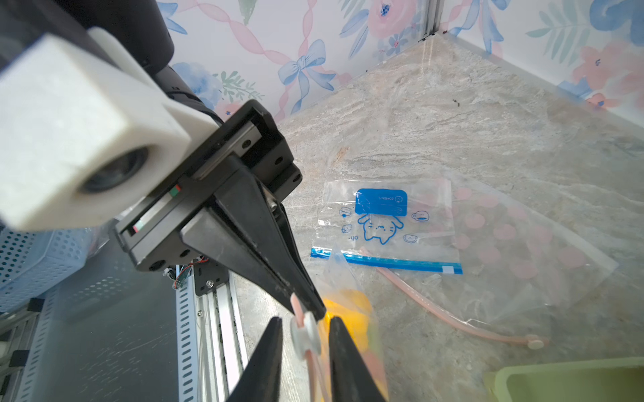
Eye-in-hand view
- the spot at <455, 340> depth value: 306 millimetres.
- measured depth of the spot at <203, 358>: 389 millimetres.
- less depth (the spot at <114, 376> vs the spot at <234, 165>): The spot at <234, 165>.
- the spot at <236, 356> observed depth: 378 millimetres.
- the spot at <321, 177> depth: 503 millimetres.
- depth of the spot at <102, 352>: 450 millimetres.
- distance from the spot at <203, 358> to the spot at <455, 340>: 397 millimetres.
